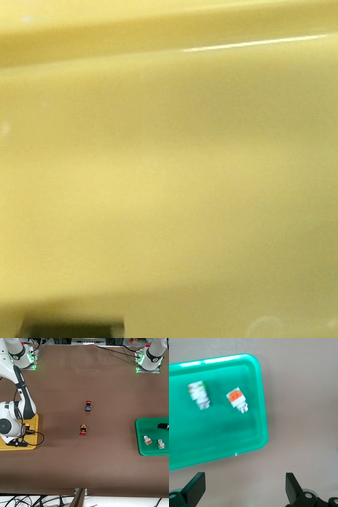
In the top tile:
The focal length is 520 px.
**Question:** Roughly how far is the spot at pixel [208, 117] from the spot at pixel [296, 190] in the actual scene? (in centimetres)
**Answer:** 4.2 centimetres.

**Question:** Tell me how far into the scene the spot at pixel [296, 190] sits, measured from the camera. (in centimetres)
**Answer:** 18.8 centimetres.

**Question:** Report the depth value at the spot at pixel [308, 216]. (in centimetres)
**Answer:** 19.1 centimetres.

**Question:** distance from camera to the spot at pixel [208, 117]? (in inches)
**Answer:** 6.9 inches.

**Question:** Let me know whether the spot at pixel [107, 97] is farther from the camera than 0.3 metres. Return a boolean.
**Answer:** False

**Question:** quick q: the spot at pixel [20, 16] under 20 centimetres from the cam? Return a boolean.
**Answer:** True

